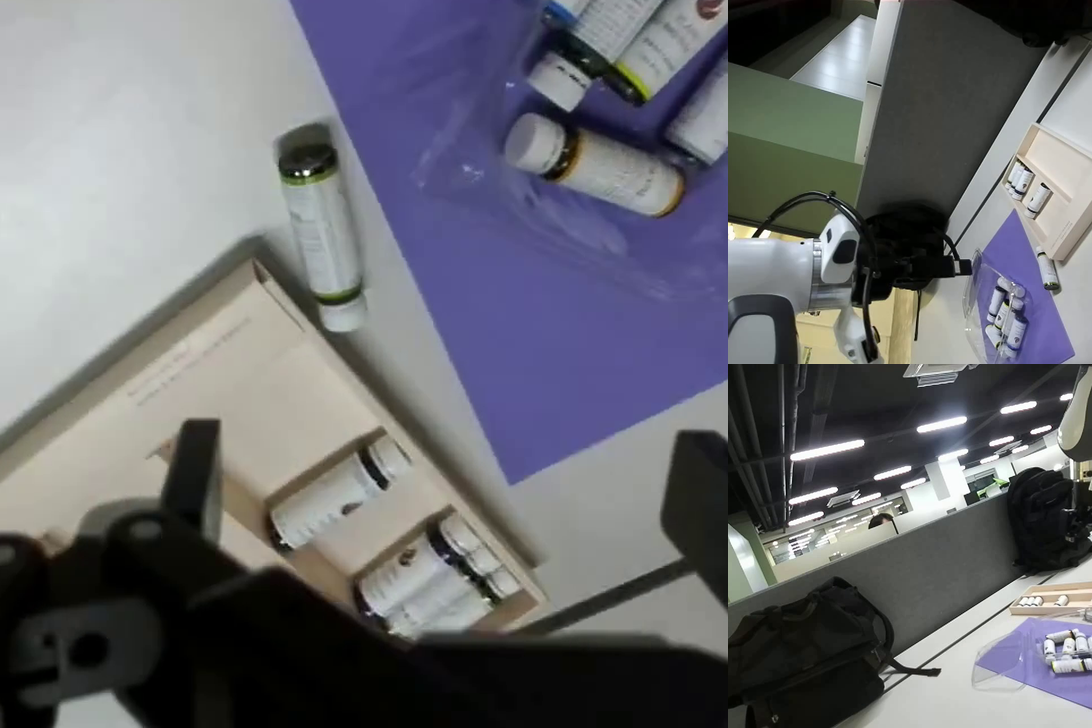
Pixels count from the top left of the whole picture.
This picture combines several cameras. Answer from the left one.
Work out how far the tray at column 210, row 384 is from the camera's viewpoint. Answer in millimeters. Depth: 357 mm.
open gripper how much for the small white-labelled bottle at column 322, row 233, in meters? About 0.025 m.
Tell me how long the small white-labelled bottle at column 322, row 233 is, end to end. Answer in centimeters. I'd say 8.8 cm.
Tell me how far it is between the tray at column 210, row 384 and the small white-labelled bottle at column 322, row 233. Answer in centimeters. It comes to 8.1 cm.
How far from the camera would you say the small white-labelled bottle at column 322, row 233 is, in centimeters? 33.3 cm, roughly.
